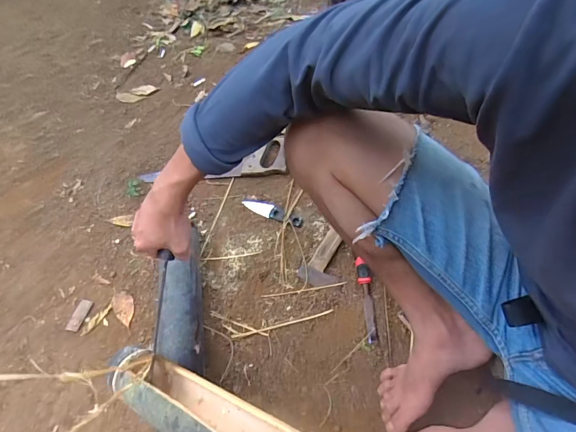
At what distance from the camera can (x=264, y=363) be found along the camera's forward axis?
0.712m

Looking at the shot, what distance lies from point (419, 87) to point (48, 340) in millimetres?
828

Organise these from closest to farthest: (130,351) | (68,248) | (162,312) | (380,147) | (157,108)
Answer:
(380,147) < (130,351) < (162,312) < (68,248) < (157,108)

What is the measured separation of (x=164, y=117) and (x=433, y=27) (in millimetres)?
954

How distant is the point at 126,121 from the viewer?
111.5cm

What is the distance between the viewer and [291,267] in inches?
31.97

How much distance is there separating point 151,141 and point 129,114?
5.90 inches

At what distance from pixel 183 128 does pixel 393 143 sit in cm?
24.8

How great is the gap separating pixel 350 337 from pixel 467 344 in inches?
8.36

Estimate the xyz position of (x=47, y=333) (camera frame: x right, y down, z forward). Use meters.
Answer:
(-0.489, 0.238, 0.775)

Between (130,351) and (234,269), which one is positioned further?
(234,269)

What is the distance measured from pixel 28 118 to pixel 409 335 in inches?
48.00

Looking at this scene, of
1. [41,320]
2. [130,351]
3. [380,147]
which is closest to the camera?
[380,147]

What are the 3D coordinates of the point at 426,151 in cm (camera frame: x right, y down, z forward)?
(17.1, -7.9, 46.9)

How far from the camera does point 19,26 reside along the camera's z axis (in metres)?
1.542

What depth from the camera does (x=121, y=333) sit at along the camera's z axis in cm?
77.3

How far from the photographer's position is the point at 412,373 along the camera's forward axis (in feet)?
2.021

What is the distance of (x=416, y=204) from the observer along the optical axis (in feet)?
1.509

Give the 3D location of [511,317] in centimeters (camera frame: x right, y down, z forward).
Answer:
(23.4, 10.6, 40.0)

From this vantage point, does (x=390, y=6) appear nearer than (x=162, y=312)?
Yes

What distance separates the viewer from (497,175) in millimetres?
279

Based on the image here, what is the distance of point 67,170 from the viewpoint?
1029 millimetres

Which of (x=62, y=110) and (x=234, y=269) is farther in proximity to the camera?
(x=62, y=110)
